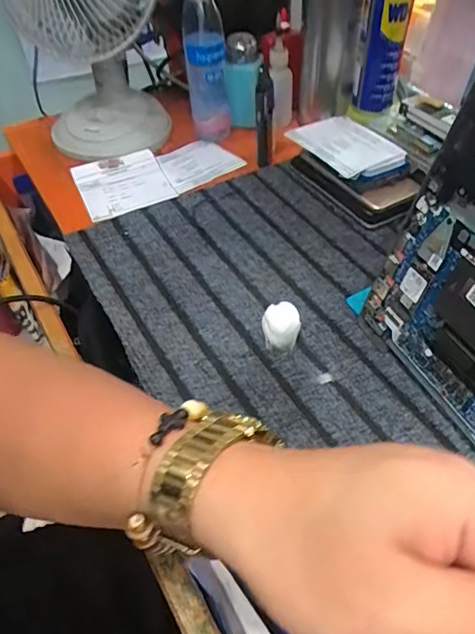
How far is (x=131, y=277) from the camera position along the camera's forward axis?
0.48 m

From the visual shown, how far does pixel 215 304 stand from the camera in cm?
46.0

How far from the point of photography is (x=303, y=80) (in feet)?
2.13

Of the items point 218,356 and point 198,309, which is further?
point 198,309

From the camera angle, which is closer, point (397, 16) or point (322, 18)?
point (397, 16)

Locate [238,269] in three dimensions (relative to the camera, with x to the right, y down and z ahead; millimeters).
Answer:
(3, -47, 488)

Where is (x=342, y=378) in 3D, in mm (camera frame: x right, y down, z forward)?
(86, 51, 384)

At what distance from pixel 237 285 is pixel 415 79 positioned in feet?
1.09

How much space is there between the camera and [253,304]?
451 millimetres

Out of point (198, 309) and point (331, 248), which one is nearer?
point (198, 309)

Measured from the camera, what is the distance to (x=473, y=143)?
297mm

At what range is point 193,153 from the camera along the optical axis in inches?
25.49

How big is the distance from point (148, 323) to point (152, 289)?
4.3 centimetres

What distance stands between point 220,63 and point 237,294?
0.34 metres

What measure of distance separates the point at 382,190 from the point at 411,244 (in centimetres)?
18.8

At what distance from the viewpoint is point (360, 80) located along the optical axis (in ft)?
1.95

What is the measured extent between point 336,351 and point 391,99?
14.62 inches

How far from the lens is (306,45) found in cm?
61.1

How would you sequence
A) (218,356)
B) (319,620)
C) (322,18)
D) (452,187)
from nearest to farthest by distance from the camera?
(319,620)
(452,187)
(218,356)
(322,18)

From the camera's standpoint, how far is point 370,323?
0.41 meters

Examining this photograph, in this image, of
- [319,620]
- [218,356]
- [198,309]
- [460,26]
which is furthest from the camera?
[460,26]

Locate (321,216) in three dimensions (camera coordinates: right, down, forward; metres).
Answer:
(0.097, -0.114, 0.550)

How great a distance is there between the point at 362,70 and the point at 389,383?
1.329 feet
